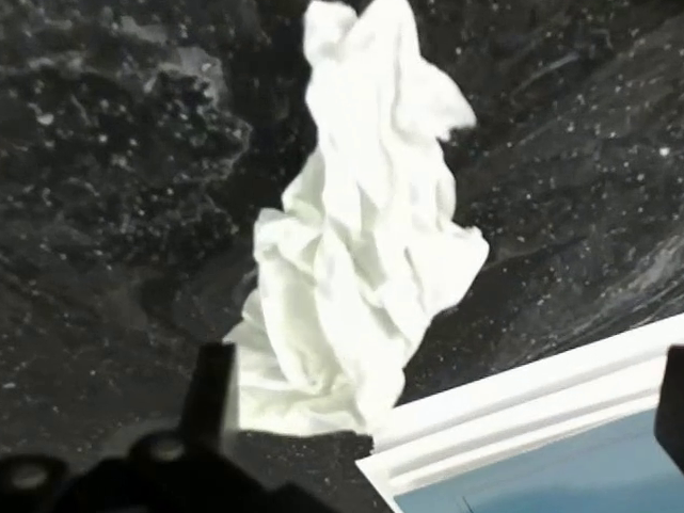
1. If you measured from the camera, would the surface at column 215, row 356 or the surface at column 356, row 500 be closer?
The surface at column 215, row 356.
2. Which is more close to camera, the surface at column 490, row 170 or the surface at column 210, row 63?
The surface at column 210, row 63, it seems.
3. Need depth of the surface at column 574, row 267 from the camera. Measure in mm.
It's about 229 mm away.
4. what depth is the surface at column 160, row 95 at
Measure in mm.
Approximately 172 mm.
5. How far is the surface at column 356, row 500 to the surface at column 215, row 356? Measure in mm.
Approximately 177 mm.
6. Give the depth of the surface at column 118, row 227 relative to the camera. Measure in mm.
Depth: 195 mm.
7. Quick check: how far is the surface at column 118, row 227 from the surface at column 490, row 170? Measure in mm.
About 94 mm, straight-line.
